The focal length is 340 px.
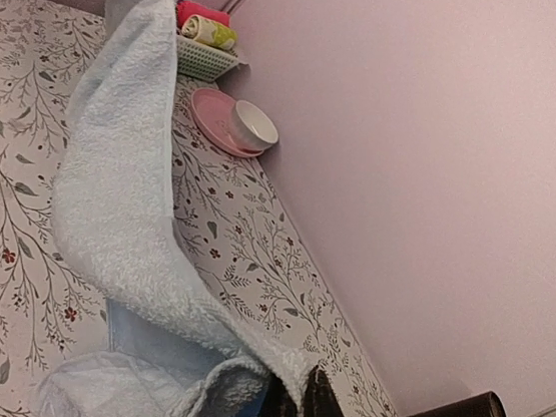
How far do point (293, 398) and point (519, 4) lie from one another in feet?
2.256

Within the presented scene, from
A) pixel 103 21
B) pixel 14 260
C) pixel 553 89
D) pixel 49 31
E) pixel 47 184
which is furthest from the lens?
pixel 103 21

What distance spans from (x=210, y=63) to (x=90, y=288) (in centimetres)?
57.8

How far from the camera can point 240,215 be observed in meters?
0.589

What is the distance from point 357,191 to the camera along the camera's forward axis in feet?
2.069

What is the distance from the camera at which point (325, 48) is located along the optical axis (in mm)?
673

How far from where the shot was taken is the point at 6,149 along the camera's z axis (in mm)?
325

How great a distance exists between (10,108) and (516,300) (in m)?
0.814

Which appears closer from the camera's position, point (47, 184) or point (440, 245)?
point (47, 184)

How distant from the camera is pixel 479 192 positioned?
0.495m

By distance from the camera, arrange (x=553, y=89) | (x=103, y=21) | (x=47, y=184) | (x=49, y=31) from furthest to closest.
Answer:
(x=103, y=21) → (x=49, y=31) → (x=553, y=89) → (x=47, y=184)

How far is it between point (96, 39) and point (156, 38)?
0.547 metres

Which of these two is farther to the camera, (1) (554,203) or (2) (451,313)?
(2) (451,313)

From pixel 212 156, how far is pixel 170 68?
448 mm

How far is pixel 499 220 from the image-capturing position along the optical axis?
475 mm

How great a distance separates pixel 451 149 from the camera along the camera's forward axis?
52.4 cm

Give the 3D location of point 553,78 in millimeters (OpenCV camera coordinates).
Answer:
(451, -217, 405)

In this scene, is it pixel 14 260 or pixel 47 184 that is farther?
pixel 47 184

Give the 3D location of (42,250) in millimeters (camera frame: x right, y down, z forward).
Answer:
(-252, 44, 305)

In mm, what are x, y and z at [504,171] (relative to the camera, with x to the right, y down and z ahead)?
(367, -60, 469)

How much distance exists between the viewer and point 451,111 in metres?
0.521

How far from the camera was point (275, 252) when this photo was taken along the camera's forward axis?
0.596 m

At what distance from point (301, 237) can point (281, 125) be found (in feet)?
0.813
